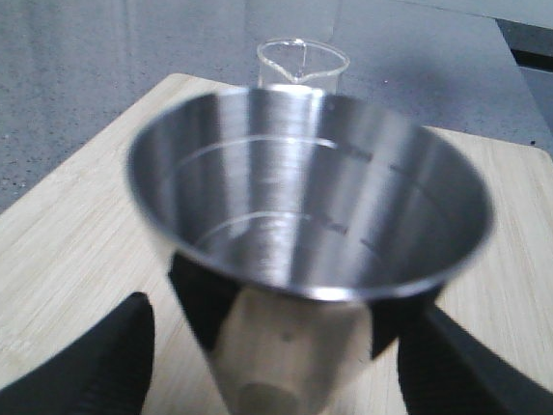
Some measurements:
What's nearer the camera in this picture, the spot at pixel (518, 94) or the spot at pixel (117, 402)?
=> The spot at pixel (117, 402)
What's nearer the camera in this picture, the jigger at pixel (305, 207) or the spot at pixel (262, 382)?
=> The spot at pixel (262, 382)
What's nearer the camera in this picture, the spot at pixel (184, 358) or the spot at pixel (366, 161)?
=> The spot at pixel (366, 161)
What's nearer the camera in this picture, the spot at pixel (119, 163) or the spot at pixel (320, 218)?
=> The spot at pixel (320, 218)
If I drew a straight line from the jigger at pixel (305, 207) to the spot at pixel (117, 402), how long would it be?
=> 52 mm
